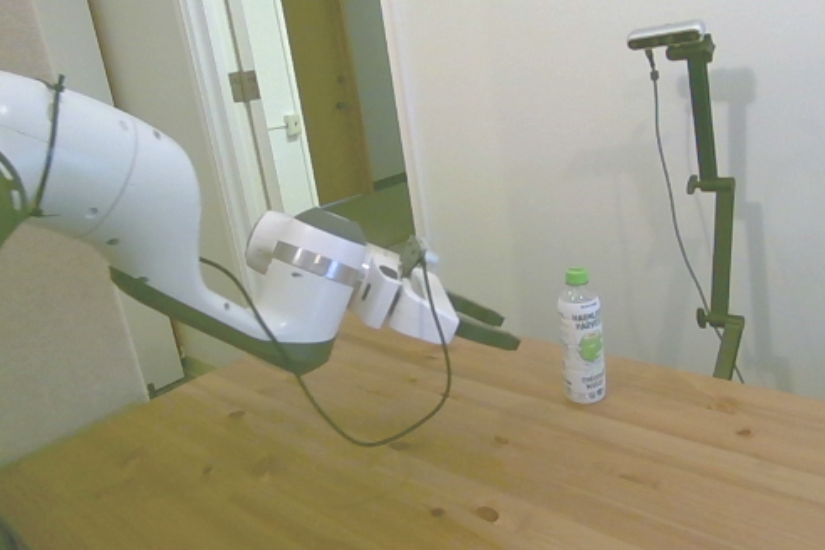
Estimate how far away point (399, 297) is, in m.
0.767
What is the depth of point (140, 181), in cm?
51.9
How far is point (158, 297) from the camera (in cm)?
57.7
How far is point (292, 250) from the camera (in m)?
0.700
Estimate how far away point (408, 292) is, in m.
0.766
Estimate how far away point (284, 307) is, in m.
0.688
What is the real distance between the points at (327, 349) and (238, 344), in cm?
9.9
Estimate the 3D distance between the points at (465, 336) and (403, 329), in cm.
9.0
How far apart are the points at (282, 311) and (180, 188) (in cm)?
18.8
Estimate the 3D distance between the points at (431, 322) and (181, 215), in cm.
31.2
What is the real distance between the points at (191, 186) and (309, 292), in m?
0.179
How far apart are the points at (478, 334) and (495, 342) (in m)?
0.027
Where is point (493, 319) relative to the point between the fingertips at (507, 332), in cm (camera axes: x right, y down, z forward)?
-1.6, -1.3, 3.5
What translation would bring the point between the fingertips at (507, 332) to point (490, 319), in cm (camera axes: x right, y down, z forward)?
-2.1, -1.3, 3.5
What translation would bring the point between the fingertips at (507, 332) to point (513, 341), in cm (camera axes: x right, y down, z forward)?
0.5, 0.3, -4.8
